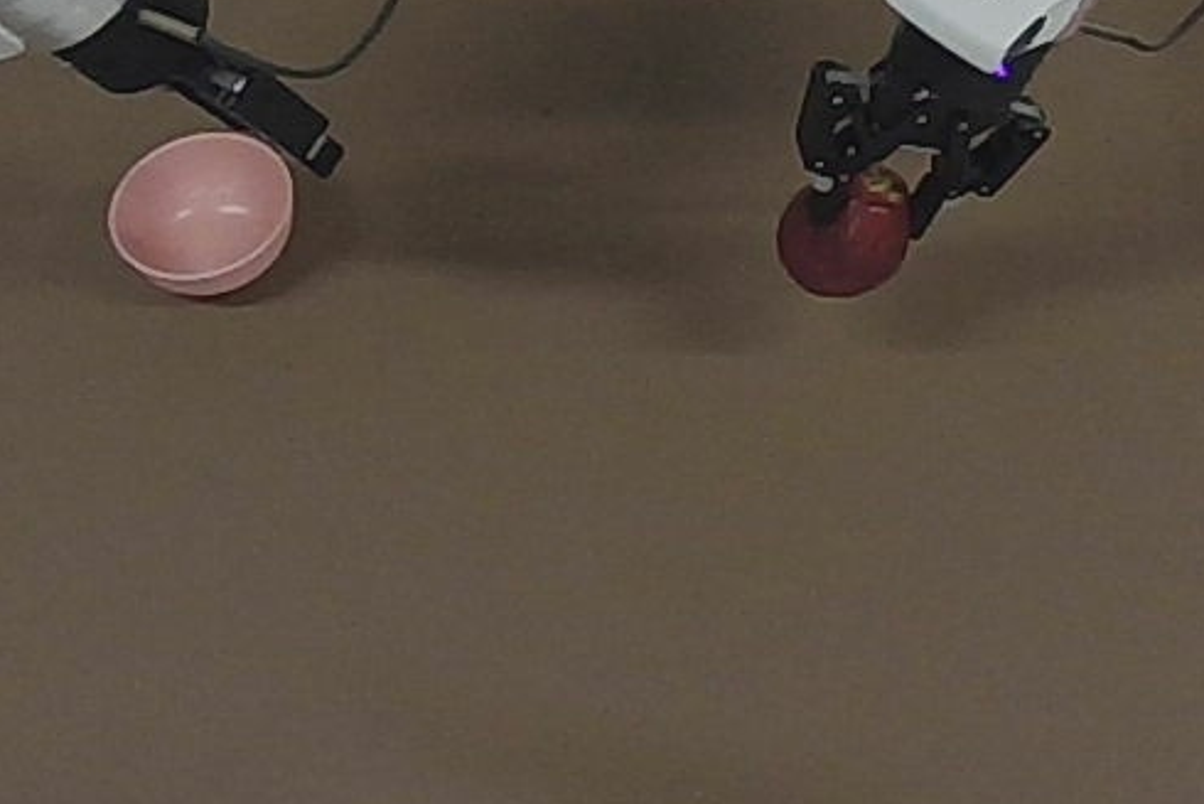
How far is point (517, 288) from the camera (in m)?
1.04
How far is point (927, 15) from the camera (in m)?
0.70
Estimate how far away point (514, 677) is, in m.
0.88
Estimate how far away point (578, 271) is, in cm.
104.4
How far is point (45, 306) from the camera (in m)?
1.02
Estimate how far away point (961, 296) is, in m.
1.03
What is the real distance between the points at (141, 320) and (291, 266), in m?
0.10
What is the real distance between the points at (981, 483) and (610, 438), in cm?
23.7
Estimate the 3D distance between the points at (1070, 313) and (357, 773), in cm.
53.9
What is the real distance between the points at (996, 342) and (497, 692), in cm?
39.5
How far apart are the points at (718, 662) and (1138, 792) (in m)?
0.24
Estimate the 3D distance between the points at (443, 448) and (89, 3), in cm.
38.0
